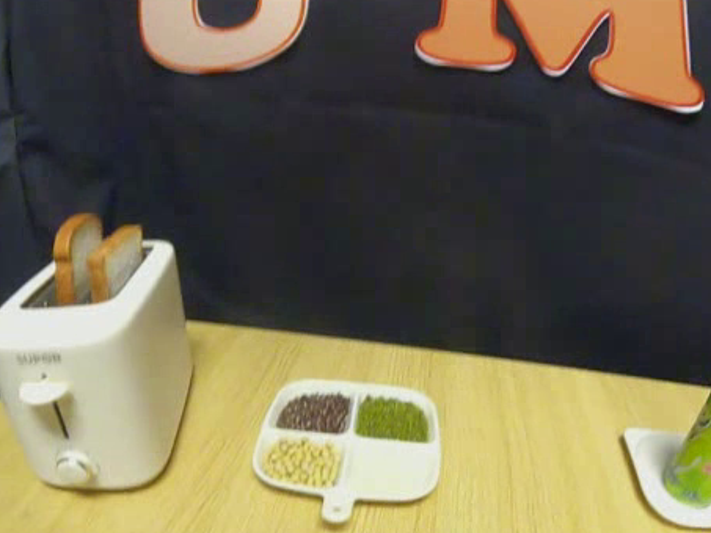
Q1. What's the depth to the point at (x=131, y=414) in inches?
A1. 12.7 inches

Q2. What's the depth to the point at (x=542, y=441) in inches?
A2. 17.8 inches

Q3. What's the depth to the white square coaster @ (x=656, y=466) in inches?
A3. 15.7 inches

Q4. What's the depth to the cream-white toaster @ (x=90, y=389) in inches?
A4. 11.7 inches

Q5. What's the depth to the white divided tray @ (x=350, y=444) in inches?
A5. 16.4 inches

